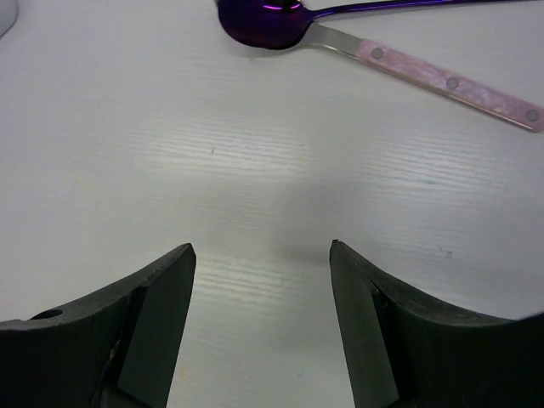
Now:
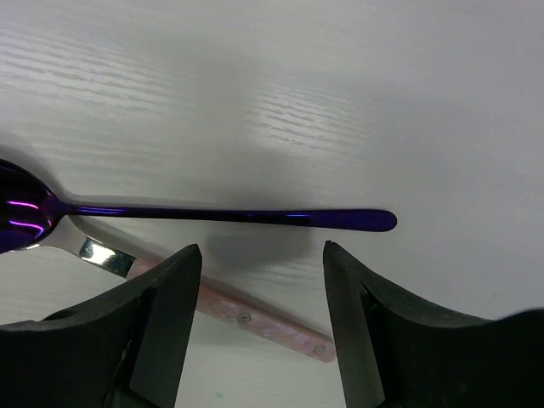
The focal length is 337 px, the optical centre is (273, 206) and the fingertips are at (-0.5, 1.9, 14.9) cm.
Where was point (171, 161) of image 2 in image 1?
out of view
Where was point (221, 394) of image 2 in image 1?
[432, 181]
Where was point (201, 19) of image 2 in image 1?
out of view
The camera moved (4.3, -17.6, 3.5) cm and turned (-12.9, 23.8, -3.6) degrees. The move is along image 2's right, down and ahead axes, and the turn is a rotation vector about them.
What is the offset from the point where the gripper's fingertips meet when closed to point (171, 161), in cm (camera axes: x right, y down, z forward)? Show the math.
In image 1: out of view, so can't triangulate
Depth ≈ 15.1 cm
Right of the camera = (x - centre x) * depth / focal length = (171 - 273) * 15.1 / 337 = -4.6 cm
Down from the camera = (y - centre y) * depth / focal length = (161 - 206) * 15.1 / 337 = -2.0 cm
From the fingertips = (right, down, depth) - fingertips = (-4.6, -2.0, 15.1) - (-0.5, 1.9, 14.9) = (-4.1, -3.9, 0.2) cm
Between the fingers? no
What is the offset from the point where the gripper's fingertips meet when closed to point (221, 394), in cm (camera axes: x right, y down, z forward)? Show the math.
In image 1: (432, 181)
Lens distortion: small
Corrected for the turn = (432, 181) rotated by (12.9, -23.8, 3.6) degrees = (288, 113)
Shift in y = 113 - 394 = -281 px
Pixels from centre = 113 - 206 = -93 px
Depth = (focal length * move down - pixels from centre * move ahead) / shift = (337 * (-17.6) - (-93) * 3.5) / (-281) = (-5931.2 - (-325.5)) / (-281) = -5605.7 / (-281) = 19.9 cm
Right of the camera = (x - centre x) * depth / focal length = (221 - 273) * 19.9 / 337 = -3.1 cm
Down from the camera = (y - centre y) * depth / focal length = (394 - 206) * 19.9 / 337 = 11.1 cm
From the fingertips = (right, down, depth) - fingertips = (-3.1, 11.1, 19.9) - (-0.5, 1.9, 14.9) = (-2.6, 9.2, 5.0) cm
Between the fingers? no
